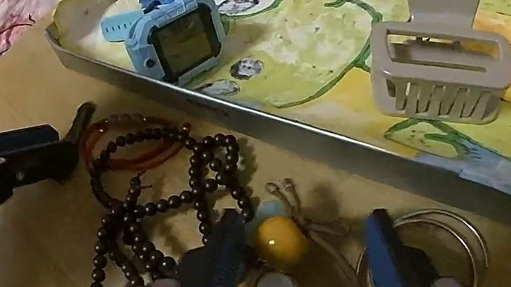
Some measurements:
Prompt: i wonder if the yellow bead at <279, 238> is wider than 0.03 m
[A] No [B] Yes
Response: A

Prompt: From where this photo was taken, how far away is the yellow bead at <279, 238>?
[A] 0.112 m [B] 0.051 m [C] 0.076 m
Response: A

